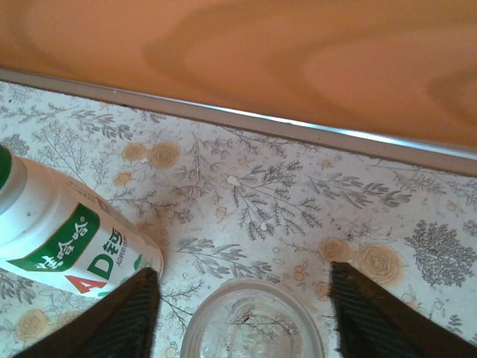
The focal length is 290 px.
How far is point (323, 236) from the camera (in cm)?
28.7
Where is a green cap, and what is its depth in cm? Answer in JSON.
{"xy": [5, 156], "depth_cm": 12.5}
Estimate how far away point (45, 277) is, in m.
0.165
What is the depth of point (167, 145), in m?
0.361
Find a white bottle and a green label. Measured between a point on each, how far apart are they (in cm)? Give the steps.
White bottle: at (65, 240), depth: about 15.4 cm
Green label: at (58, 253), depth: about 15.4 cm
Difference across the image: about 0.8 cm
Depth difference = 15.4 - 15.4 = 0.0 cm
Straight-line distance = sqrt(difference across the image^2 + depth difference^2) = sqrt(0.8^2 + 0.0^2) = 0.8 cm
